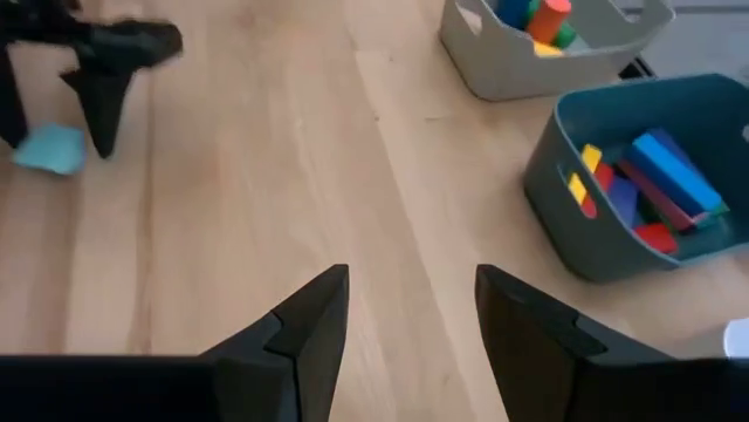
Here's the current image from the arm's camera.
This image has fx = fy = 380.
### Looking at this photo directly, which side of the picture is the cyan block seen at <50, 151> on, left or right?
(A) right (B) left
B

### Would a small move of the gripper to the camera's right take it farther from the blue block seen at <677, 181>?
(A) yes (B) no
B

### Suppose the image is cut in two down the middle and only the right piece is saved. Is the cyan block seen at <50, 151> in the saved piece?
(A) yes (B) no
B

